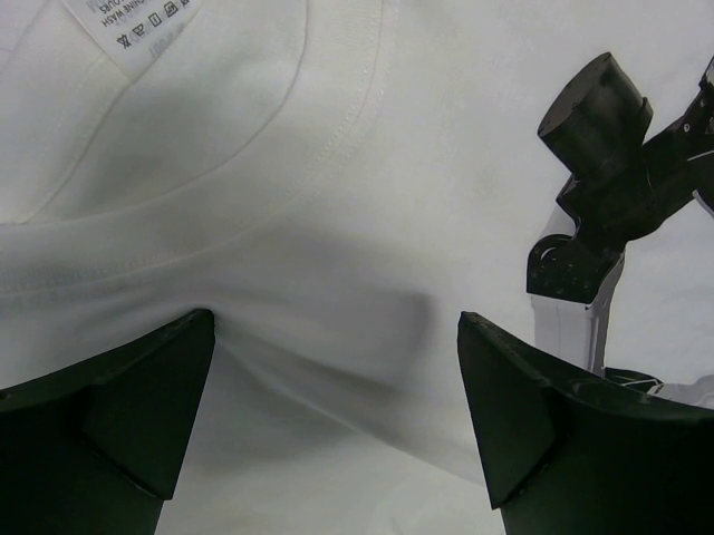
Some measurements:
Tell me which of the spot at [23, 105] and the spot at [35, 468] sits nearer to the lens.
spot at [35, 468]
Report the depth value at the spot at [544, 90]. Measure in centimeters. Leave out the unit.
14.8
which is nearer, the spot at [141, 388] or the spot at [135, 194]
spot at [141, 388]
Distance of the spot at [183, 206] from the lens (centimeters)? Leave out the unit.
13.3
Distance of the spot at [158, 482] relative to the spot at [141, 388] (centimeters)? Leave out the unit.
2.8
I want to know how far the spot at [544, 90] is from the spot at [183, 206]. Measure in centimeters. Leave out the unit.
12.6
